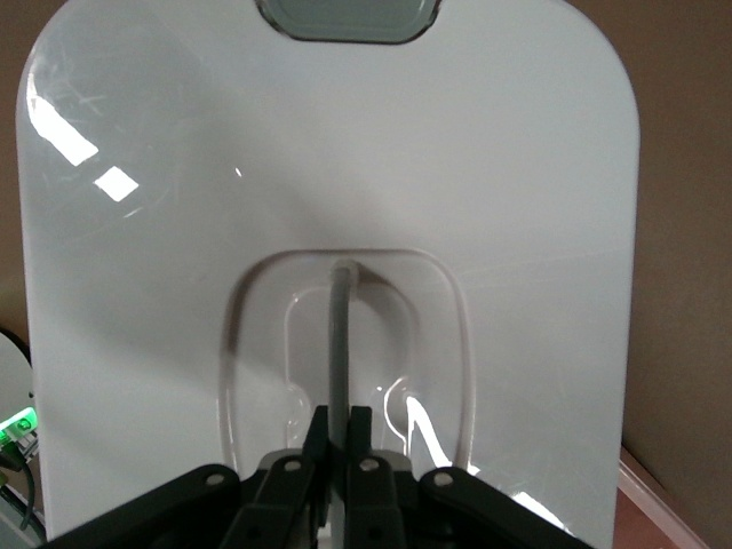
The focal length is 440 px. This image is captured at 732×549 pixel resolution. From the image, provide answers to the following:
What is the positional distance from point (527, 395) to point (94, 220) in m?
0.181

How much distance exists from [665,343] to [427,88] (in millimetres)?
363

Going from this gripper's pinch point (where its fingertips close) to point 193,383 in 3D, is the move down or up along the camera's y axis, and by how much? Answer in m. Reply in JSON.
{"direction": "up", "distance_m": 0.021}

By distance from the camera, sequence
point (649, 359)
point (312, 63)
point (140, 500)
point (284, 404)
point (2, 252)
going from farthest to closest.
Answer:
point (2, 252) → point (649, 359) → point (284, 404) → point (312, 63) → point (140, 500)

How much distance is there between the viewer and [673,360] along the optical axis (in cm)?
40.0

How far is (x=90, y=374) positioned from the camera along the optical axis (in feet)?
0.555

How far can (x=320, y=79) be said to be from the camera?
6.33 inches

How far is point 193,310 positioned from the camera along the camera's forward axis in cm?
17.0

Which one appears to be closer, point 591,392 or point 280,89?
point 280,89

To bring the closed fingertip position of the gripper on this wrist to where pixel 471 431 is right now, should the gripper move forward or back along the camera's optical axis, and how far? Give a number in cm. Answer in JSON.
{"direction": "forward", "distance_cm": 1.9}

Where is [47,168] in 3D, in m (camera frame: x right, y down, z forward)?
(-0.116, -0.040, 0.158)

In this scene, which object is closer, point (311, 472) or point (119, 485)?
point (311, 472)

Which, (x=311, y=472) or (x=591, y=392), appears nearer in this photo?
(x=311, y=472)

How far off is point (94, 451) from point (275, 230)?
4.42 inches

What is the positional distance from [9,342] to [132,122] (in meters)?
0.553

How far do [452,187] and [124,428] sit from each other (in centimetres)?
15.9

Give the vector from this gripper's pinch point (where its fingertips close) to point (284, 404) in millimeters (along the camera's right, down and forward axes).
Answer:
(-24, -11, 16)

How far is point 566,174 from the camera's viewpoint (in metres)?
0.171

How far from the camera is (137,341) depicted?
170mm

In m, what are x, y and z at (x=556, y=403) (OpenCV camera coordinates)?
(0.077, 0.051, 0.182)

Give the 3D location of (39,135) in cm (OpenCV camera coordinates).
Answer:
(-11.7, -5.1, 15.6)

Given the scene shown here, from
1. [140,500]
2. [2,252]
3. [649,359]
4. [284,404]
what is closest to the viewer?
[140,500]

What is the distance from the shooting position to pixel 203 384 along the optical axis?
0.174m

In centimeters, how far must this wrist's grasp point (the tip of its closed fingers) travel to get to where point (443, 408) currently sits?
4.5

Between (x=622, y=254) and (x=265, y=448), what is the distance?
0.540ft

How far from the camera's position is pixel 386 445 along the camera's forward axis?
0.187 metres

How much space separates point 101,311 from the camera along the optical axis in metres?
0.166
